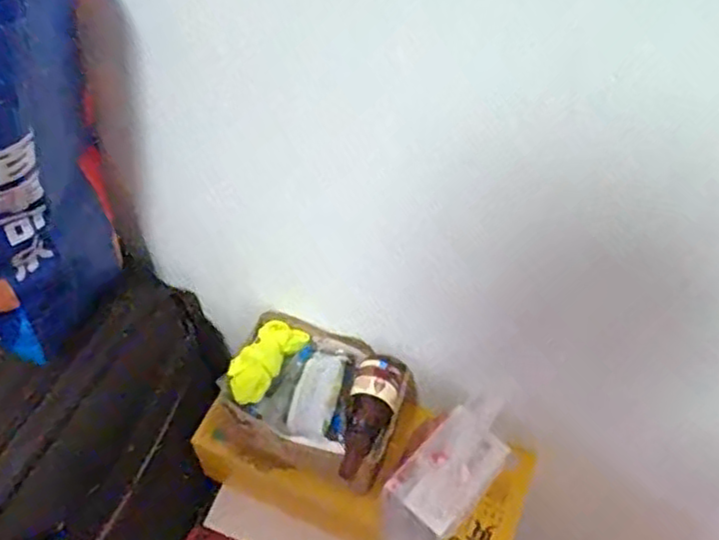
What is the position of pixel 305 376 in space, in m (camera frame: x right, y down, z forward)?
(-0.059, 0.115, 0.745)

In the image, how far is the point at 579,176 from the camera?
0.863 m

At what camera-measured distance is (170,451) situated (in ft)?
2.601

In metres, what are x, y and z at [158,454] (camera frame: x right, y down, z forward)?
(-0.228, 0.209, 0.781)

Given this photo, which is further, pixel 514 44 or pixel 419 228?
pixel 419 228

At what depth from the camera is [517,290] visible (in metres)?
0.911

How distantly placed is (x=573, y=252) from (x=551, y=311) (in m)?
0.088

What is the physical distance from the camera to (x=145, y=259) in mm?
753

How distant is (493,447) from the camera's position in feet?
2.294

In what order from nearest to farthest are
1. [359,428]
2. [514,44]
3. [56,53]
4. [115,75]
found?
1. [56,53]
2. [115,75]
3. [359,428]
4. [514,44]

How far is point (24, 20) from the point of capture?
1.404ft

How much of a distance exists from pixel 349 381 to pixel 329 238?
0.218 m

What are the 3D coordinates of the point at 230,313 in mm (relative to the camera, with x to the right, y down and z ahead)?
(-160, 54, 853)

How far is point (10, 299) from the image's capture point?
0.597m

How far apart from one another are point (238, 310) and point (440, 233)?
27.5 centimetres

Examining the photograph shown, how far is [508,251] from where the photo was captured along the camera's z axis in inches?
35.33

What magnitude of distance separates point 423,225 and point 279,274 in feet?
0.637

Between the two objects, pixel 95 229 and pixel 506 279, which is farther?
pixel 506 279

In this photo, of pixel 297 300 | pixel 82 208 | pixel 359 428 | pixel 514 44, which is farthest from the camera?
pixel 297 300

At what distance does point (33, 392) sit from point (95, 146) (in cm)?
25.9

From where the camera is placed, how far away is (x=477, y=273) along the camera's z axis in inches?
35.61

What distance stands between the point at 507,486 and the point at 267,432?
0.266m

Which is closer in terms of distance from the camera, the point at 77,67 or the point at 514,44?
the point at 77,67
